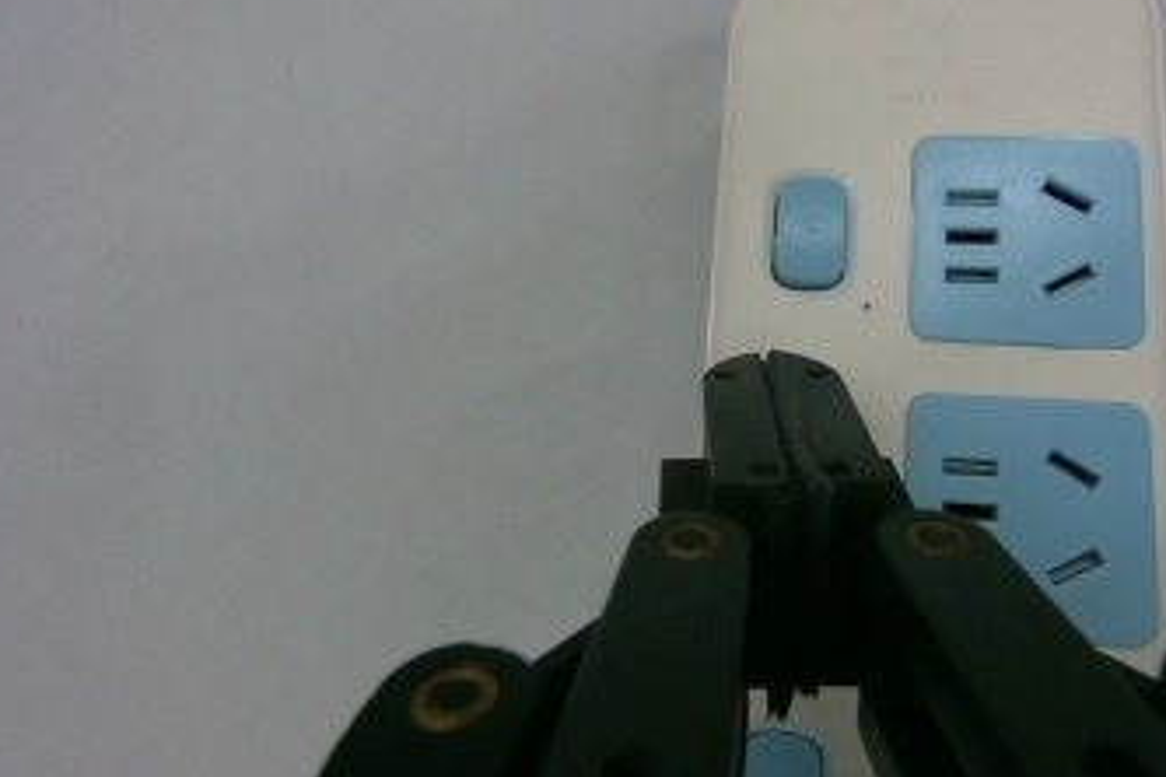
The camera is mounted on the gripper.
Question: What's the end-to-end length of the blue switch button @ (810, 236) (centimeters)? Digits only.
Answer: 1.8

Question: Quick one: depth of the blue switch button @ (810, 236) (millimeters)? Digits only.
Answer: 120

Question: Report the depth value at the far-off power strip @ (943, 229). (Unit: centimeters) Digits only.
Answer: 11.9

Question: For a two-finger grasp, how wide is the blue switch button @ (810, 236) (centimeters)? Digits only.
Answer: 1.1

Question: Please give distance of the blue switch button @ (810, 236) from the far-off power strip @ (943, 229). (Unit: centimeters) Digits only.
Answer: 2.1

